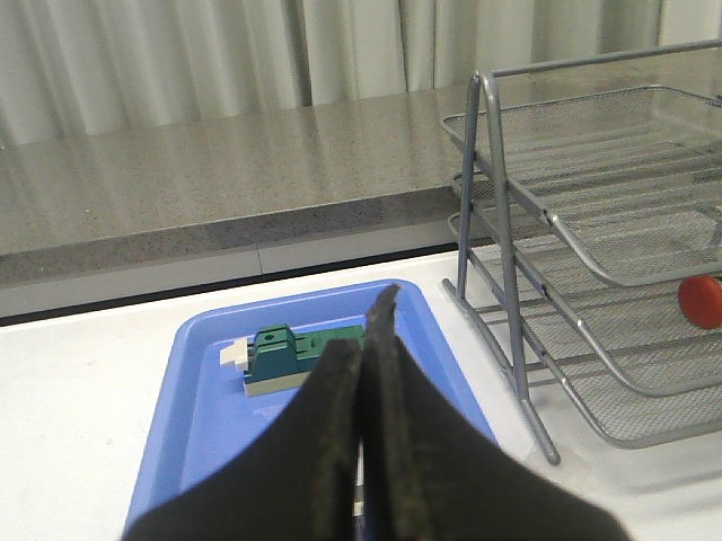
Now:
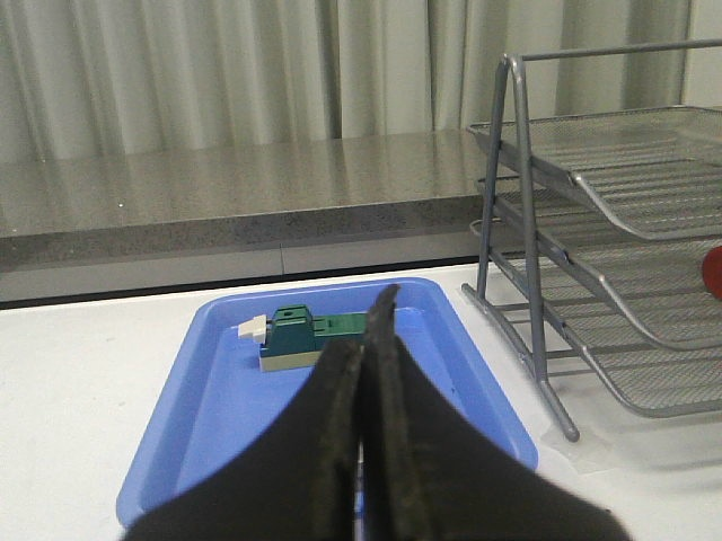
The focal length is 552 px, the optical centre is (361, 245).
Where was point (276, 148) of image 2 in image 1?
[246, 123]
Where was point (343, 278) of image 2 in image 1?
[323, 279]
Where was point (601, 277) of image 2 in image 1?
[579, 321]
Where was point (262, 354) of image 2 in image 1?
[246, 380]
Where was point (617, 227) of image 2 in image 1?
[593, 271]
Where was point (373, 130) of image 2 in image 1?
[346, 95]
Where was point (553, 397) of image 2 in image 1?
[533, 415]
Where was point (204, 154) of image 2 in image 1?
[170, 134]
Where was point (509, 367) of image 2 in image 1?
[491, 378]
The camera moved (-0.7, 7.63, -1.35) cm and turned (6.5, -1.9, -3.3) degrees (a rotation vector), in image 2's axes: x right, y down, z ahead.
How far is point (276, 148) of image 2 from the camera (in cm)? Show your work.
Same point in image 1: (246, 123)
Lens distortion: small
Without the rotation = (246, 123) rotated by (-6.5, 1.9, 3.3) degrees = (272, 182)
Shift in y = 182 - 148 = 34 px
Pixels from centre = 182 - 245 = -63 px
Depth = (focal length * move down - pixels from centre * move ahead) / shift = (552 * 7.63 - (-63) * (-1.35)) / 34 = (4211.76 - 85.05) / 34 = 4126.71 / 34 = 121.4 cm
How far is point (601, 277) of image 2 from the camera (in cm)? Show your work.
Same point in image 1: (579, 321)
Lens distortion: small
Without the rotation = (579, 321) rotated by (-6.5, 1.9, 3.3) degrees = (599, 401)
Shift in y = 401 - 277 = 124 px
Pixels from centre = 401 - 245 = 156 px
Depth = (focal length * move down - pixels from centre * move ahead) / shift = (552 * 7.63 - 156 * (-1.35)) / 124 = (4211.76 - (-210.6)) / 124 = 4422.36 / 124 = 35.7 cm
